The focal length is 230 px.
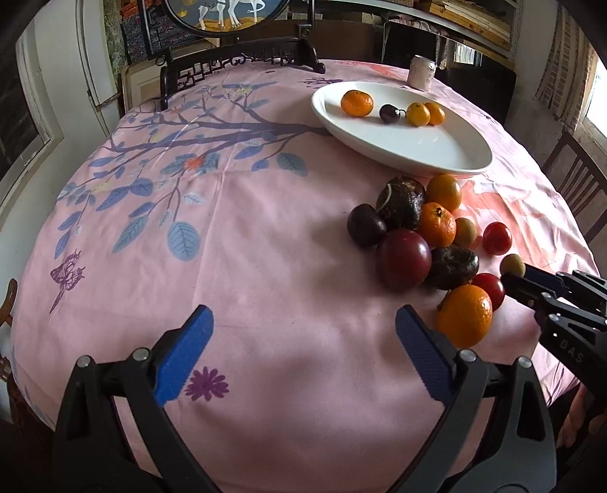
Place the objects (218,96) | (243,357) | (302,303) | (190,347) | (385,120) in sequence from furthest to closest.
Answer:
(218,96), (385,120), (302,303), (243,357), (190,347)

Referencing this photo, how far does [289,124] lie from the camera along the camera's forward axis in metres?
0.28

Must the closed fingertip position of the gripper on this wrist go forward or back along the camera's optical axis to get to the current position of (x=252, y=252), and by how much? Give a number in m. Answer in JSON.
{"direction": "forward", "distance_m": 0.036}

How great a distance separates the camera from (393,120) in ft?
0.89

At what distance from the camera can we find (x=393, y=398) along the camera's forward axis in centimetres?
10.5

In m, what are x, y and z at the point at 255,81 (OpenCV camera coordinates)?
(-0.101, -0.336, 0.401)

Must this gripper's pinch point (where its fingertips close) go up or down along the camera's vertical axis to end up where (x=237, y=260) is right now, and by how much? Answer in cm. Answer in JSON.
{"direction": "up", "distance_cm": 2.1}

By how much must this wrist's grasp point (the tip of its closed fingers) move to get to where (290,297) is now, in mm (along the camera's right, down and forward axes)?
(-8, 2, 16)

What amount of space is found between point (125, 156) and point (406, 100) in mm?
467

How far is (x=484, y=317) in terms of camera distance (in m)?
0.10

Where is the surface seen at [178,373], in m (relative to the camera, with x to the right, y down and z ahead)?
(-0.048, 0.051, 0.069)

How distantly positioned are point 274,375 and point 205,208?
0.480 feet

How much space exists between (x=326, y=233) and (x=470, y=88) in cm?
219.3

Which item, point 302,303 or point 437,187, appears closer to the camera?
point 302,303

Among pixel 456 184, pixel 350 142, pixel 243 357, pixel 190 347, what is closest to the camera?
pixel 190 347

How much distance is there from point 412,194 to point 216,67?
0.53 meters

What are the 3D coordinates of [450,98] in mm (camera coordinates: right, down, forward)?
(381, -369, 429)

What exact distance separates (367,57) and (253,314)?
1.30m

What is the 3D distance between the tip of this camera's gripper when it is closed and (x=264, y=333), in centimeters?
3.2

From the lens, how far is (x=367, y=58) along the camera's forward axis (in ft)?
2.96

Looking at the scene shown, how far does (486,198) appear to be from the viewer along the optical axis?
0.692 feet

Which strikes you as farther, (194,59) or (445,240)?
(194,59)

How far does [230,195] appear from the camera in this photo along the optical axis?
7.85 inches

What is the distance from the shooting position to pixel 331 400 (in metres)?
0.11

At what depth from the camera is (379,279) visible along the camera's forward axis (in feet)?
0.49

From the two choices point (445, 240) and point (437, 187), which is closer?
point (445, 240)
